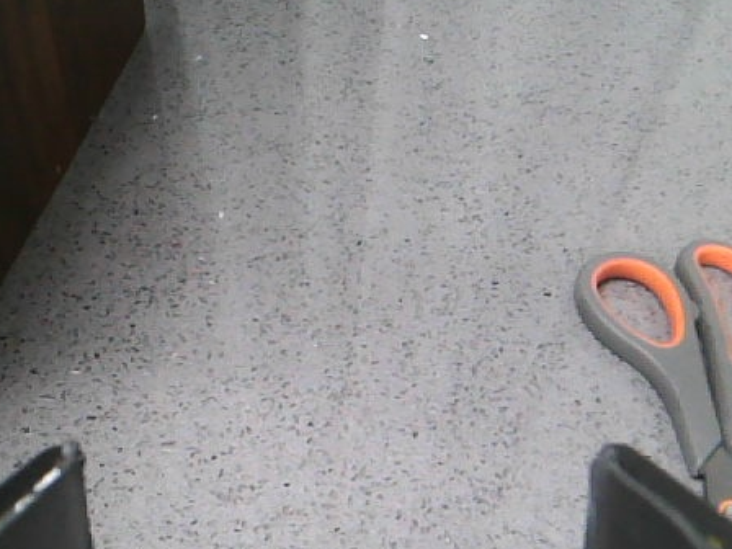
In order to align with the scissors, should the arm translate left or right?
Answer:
right
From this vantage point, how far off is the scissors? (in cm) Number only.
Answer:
27.4
